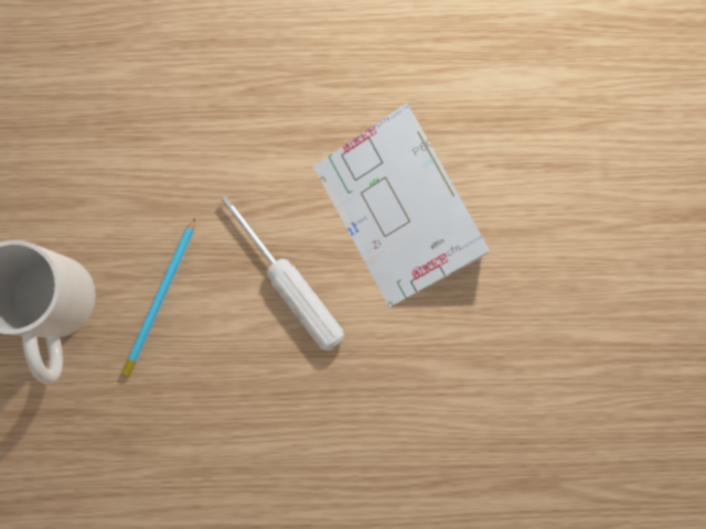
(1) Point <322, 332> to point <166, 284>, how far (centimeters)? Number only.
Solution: 13.0
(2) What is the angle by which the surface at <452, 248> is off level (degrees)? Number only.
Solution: 28
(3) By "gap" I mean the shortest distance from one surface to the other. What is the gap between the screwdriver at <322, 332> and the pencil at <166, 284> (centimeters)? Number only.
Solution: 2.7
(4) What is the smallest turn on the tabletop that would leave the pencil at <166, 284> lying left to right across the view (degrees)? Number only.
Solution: 67
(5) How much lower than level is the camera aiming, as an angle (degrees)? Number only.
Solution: 83
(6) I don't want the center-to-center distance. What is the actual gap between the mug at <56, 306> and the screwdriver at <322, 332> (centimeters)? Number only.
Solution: 12.1
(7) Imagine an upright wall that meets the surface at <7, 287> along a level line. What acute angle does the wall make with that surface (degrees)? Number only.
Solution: 0
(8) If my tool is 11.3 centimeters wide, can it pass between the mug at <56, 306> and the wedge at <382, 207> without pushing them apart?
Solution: yes
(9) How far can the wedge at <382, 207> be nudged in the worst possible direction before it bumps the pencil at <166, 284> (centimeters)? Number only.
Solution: 10.3
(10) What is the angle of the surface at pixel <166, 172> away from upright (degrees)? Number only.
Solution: 90
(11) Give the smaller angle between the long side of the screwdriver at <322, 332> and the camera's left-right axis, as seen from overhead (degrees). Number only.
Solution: 52
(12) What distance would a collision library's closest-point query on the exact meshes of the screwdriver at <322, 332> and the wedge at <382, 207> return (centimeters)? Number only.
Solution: 4.2
